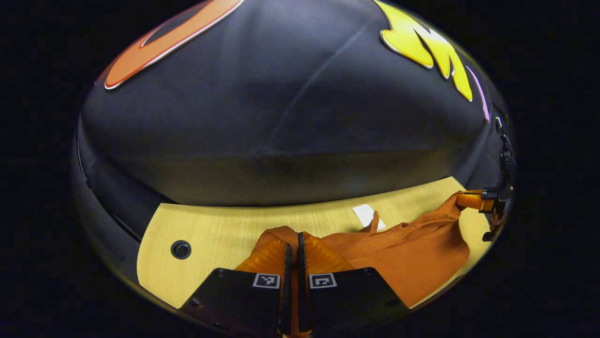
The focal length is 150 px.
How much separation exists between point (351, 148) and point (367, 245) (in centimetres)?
16.7

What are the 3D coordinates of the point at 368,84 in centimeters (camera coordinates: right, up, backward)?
(6.7, 9.6, -10.9)

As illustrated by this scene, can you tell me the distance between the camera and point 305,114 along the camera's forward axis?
12.8cm

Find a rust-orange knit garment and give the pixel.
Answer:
(412, 253)

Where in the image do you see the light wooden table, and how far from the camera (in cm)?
(225, 230), 23.3 cm

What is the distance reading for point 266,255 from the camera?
9.4 cm

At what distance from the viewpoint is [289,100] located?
0.116 metres

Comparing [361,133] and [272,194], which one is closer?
[361,133]

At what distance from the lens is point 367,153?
0.571 feet

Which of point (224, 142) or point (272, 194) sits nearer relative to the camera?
point (224, 142)

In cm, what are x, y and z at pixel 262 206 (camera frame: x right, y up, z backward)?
(-6.9, -7.4, -27.2)

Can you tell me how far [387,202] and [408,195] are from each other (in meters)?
0.093

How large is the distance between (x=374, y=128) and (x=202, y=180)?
0.230 metres

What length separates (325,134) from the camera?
0.475ft

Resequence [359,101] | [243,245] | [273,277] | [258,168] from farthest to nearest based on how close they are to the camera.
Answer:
[243,245] → [258,168] → [359,101] → [273,277]

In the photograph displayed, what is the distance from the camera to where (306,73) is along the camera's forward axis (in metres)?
0.100

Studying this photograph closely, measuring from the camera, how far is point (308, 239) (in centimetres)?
12.1

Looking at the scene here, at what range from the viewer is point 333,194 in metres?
0.257

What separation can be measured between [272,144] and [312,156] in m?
0.049
